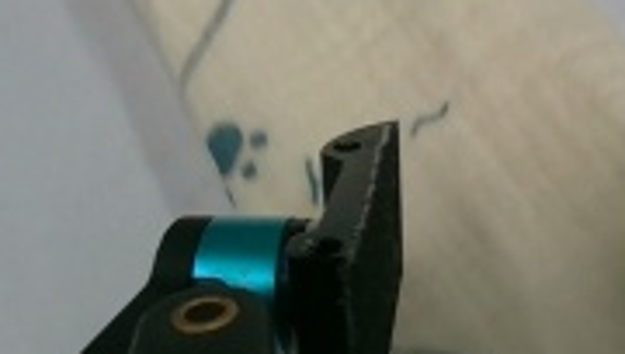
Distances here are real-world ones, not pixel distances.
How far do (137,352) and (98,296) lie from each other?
0.304 ft

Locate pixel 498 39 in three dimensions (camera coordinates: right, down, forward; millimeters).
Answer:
(30, -22, 118)

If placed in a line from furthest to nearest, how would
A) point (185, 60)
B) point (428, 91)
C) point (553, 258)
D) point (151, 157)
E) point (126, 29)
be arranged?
point (126, 29), point (151, 157), point (185, 60), point (428, 91), point (553, 258)

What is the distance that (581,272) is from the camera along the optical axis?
0.094m

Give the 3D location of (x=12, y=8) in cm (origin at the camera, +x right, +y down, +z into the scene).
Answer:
(-7.5, -4.3, 20.7)

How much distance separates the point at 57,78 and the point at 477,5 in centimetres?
10.8

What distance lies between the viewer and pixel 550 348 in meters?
0.091

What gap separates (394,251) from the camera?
0.290 feet

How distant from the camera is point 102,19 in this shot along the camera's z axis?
0.638ft

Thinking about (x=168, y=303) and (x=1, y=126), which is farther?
(x=1, y=126)

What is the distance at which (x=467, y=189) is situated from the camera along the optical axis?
0.104 m

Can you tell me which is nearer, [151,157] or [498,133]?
[498,133]

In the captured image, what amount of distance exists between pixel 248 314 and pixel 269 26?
79mm

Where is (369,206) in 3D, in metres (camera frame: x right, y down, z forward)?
(0.006, 0.003, 0.076)

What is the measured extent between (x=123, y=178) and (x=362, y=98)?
0.220ft

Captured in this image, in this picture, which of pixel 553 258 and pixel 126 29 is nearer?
pixel 553 258

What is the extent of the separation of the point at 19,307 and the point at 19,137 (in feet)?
0.139

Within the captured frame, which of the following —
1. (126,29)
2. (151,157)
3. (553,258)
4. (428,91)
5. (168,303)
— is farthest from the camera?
(126,29)

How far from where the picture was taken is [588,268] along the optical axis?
0.308 feet

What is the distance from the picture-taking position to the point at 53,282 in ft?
0.523

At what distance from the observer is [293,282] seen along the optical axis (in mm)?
69

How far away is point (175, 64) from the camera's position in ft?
0.463
